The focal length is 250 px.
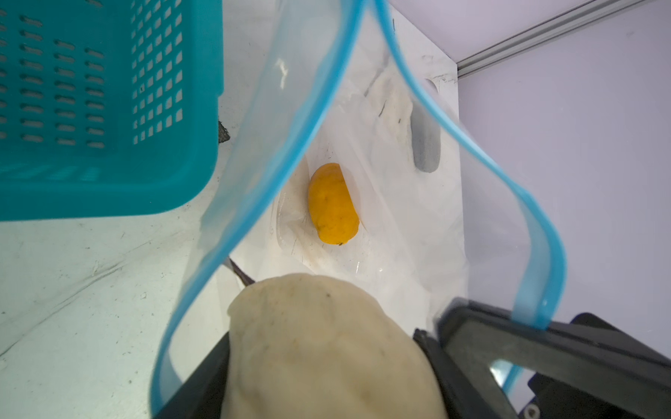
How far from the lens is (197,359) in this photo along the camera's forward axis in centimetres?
22.2

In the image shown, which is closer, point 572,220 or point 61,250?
point 61,250

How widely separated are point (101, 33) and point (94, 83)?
37mm

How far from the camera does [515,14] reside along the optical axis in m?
0.52

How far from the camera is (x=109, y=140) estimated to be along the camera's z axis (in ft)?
0.60

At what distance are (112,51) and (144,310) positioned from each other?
0.618 ft

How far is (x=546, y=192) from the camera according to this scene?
1.864ft

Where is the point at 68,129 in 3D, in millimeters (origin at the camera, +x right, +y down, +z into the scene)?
(-185, -52, 169)

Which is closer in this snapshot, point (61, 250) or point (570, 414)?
point (570, 414)

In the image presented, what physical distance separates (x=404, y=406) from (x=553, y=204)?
26.51 inches

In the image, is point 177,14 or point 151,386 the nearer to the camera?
point 177,14

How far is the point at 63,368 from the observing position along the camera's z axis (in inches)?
6.61

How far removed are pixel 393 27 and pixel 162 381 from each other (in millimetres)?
549

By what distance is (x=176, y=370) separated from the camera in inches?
8.29

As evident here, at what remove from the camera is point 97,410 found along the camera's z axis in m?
0.18

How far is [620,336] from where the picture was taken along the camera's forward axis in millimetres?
105

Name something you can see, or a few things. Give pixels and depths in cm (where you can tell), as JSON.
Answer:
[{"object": "clear zip-top bag", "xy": [415, 231]}, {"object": "cream ball", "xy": [317, 370]}, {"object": "smaller orange-yellow fruit", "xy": [333, 203], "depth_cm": 26.7}]

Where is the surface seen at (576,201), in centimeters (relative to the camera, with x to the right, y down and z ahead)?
(49.5, -1.5, 53.4)
